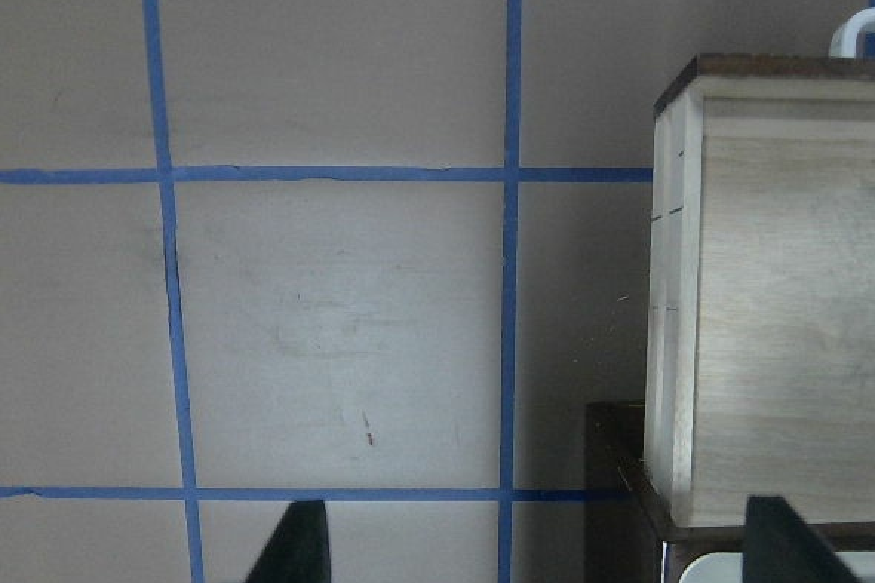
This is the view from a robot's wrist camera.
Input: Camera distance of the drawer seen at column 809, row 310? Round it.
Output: 15 in.
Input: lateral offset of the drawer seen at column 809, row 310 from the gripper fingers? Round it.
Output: 6 in to the right.
